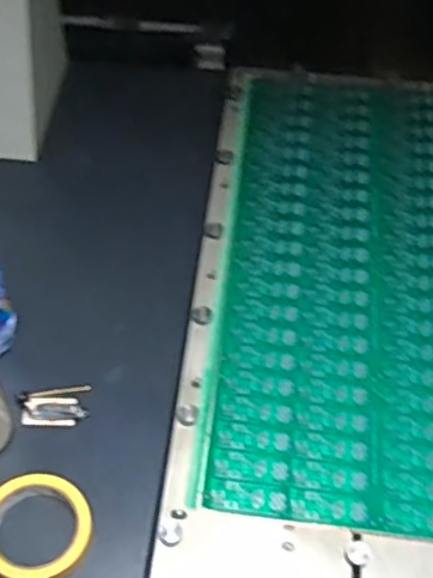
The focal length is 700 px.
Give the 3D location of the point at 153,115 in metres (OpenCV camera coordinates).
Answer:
(-0.084, -0.218, 0.965)

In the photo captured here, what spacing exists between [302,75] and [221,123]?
14.2 cm

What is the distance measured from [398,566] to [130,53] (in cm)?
80.4

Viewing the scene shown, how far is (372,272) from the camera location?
2.596 ft

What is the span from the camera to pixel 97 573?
578 millimetres

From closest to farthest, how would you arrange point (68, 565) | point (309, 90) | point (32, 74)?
1. point (68, 565)
2. point (32, 74)
3. point (309, 90)

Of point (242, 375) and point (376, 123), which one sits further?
point (376, 123)

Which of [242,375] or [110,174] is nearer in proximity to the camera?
[242,375]

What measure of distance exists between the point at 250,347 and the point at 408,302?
18.1 cm

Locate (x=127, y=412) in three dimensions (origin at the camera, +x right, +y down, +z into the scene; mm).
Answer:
(-89, 123, 683)

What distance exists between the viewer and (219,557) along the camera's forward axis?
0.58 metres

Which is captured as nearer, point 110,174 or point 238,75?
point 110,174

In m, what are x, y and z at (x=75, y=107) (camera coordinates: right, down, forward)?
(-0.193, -0.239, 1.004)

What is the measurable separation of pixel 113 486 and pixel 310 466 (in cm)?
18.5

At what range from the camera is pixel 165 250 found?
0.81 meters

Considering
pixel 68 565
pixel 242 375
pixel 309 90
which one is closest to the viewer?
pixel 68 565

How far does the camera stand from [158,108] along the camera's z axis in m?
0.97

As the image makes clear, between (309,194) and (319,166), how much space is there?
49 millimetres

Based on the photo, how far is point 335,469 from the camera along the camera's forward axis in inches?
25.01

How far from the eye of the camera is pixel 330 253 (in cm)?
81.1

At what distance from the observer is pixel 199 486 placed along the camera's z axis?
2.018ft

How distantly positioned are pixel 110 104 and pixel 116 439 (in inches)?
20.30

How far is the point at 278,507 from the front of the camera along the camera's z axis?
0.61 metres
